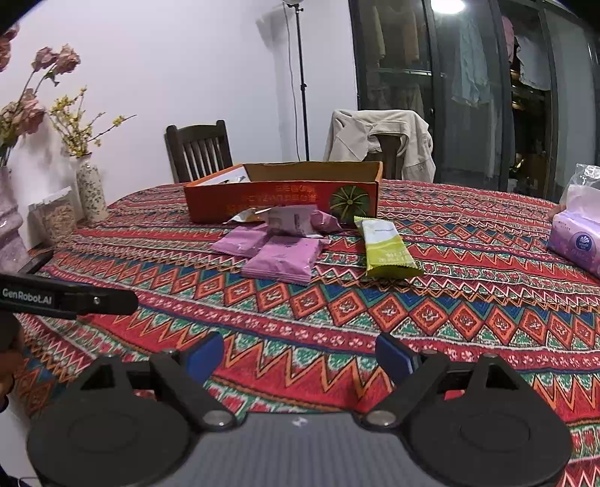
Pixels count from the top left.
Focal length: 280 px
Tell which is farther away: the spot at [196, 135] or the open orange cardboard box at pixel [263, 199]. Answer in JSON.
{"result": "spot at [196, 135]"}
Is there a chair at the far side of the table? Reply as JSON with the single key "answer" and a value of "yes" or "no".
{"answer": "yes"}
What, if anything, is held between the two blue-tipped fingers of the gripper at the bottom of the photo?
The gripper is holding nothing between its fingers.
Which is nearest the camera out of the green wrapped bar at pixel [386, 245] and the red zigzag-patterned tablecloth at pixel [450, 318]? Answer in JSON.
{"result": "red zigzag-patterned tablecloth"}
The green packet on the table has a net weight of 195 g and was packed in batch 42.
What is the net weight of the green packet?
The green packet has a net weight of 195 g.
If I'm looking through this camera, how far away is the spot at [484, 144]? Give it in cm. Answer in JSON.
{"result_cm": 188.0}
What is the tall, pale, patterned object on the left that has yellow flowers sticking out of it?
A flower vase
